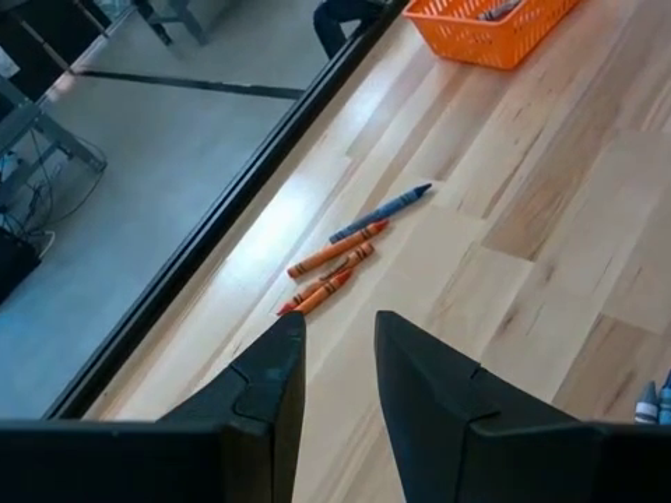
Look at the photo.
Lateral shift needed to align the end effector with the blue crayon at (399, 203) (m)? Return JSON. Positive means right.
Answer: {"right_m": 0.065}
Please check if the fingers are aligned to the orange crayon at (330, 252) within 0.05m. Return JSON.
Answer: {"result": false}
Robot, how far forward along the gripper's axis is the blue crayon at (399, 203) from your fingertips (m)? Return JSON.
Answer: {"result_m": 0.258}
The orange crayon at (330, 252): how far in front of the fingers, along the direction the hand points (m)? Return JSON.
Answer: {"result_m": 0.249}
